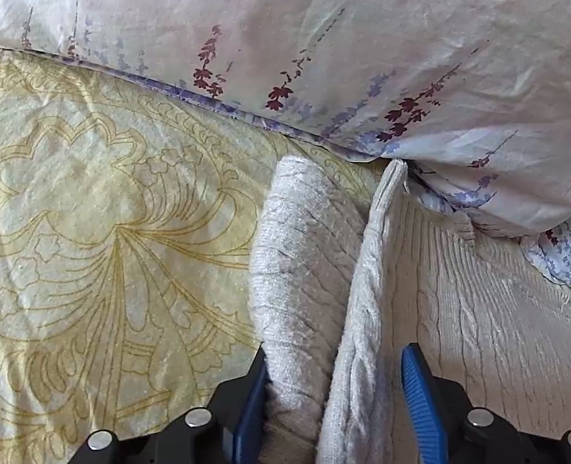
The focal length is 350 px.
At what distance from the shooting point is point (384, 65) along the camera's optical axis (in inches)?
5.41

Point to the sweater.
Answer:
[490, 308]

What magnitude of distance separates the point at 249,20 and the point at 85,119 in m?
0.090

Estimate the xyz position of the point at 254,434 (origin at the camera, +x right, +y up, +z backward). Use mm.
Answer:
(-10, -51, -78)

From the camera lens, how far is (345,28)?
124 mm

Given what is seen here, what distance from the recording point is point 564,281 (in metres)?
0.306

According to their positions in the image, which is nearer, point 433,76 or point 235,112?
point 433,76

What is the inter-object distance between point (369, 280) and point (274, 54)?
0.346 ft

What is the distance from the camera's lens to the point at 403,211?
0.203 metres

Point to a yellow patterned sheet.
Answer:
(36, 218)

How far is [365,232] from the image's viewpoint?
0.157m

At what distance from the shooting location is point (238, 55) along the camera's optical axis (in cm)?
13.9

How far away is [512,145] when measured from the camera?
16.4 centimetres

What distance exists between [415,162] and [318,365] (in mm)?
164

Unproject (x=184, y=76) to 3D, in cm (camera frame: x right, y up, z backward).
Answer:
(-5.3, 7.8, -15.6)

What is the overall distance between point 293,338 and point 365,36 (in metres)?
0.123

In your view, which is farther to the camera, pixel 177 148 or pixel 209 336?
pixel 177 148

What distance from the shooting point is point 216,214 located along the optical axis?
15.0 cm

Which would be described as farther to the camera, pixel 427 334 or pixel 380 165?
pixel 380 165
